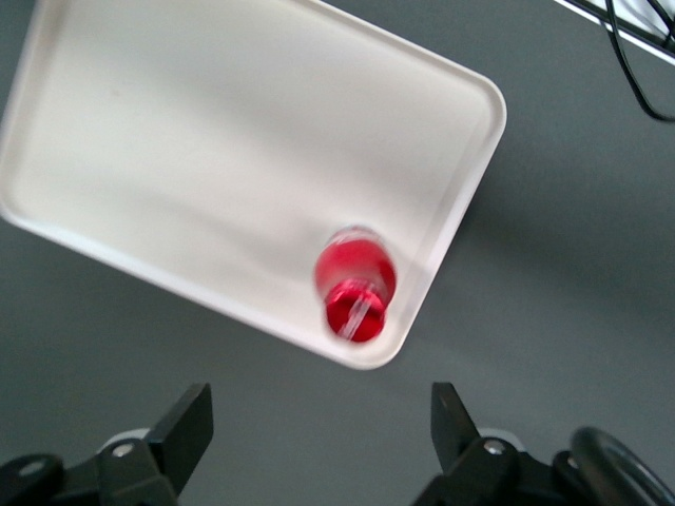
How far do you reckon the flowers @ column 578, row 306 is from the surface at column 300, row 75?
Not in frame
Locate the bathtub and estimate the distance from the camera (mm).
Bathtub not visible
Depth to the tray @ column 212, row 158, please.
Around 340 mm
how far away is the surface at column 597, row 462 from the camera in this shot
Around 87 mm
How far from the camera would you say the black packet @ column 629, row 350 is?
Not found
